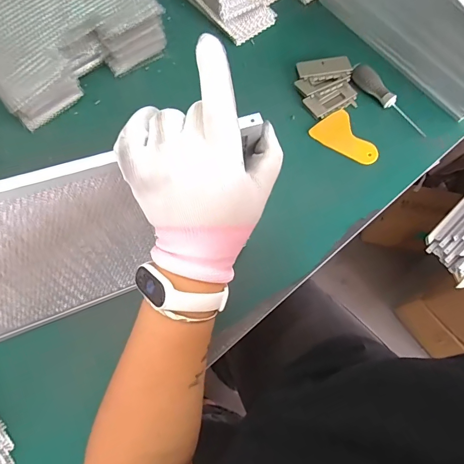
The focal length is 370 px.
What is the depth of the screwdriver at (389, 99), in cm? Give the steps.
Opposite edges: (354, 67), (424, 137)
Real size parallel to the image plane ≈ 15.9 cm
Size in the image = sqrt((424 - 354)^2 + (137 - 67)^2) = 99 px
Distance from the camera = focal length * real size / size in the image = 370 * 15.9 / 99 = 59.4 cm
